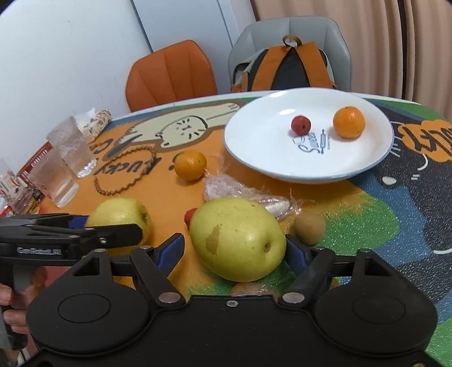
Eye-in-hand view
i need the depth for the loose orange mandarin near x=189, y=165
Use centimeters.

24.8

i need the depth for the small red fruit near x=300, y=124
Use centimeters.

25.4

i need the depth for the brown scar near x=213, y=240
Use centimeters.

11.5

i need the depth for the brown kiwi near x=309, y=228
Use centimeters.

15.7

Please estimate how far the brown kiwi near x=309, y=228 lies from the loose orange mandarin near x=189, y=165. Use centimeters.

15.5

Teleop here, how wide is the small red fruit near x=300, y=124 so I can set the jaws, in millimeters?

27

